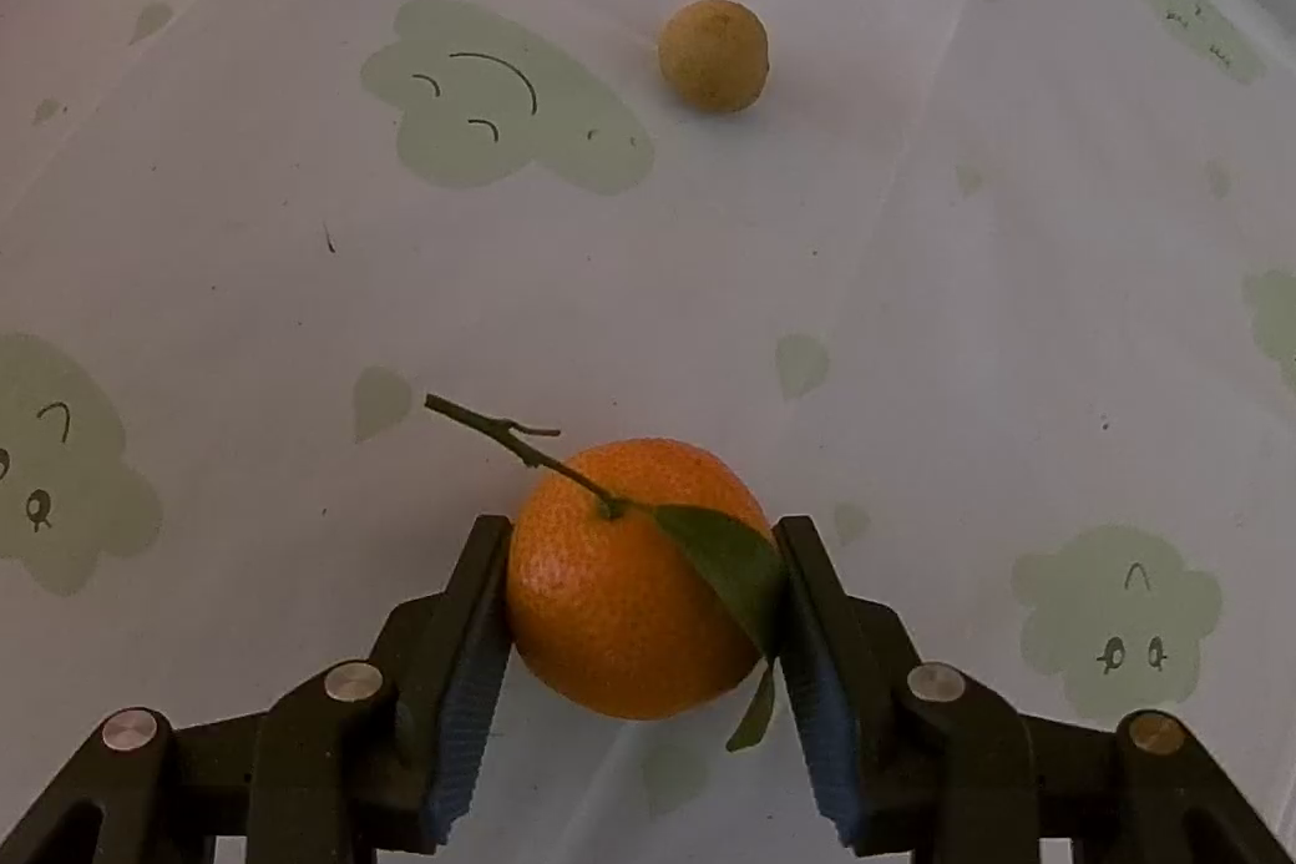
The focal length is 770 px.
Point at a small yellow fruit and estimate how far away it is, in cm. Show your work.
Position in the image: (709, 44)
Edges: (659, 56), (767, 56)
Size in pixels = 767 − 659 = 108 px
Real size ≈ 2.2 cm
Distance from the camera = focal length × real size / size in pixels = 770 × 2.2 / 108 = 15.7 cm
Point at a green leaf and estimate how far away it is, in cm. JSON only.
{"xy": [737, 561], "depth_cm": 9.4}
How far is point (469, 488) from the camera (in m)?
0.126
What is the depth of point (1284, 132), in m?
0.191
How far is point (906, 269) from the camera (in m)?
0.151
